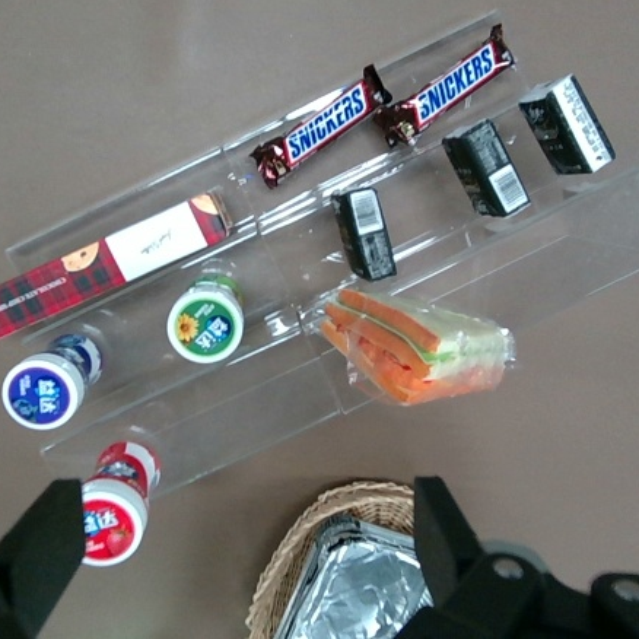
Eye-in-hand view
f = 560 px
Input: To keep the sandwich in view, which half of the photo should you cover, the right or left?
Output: left
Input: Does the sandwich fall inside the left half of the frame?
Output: no
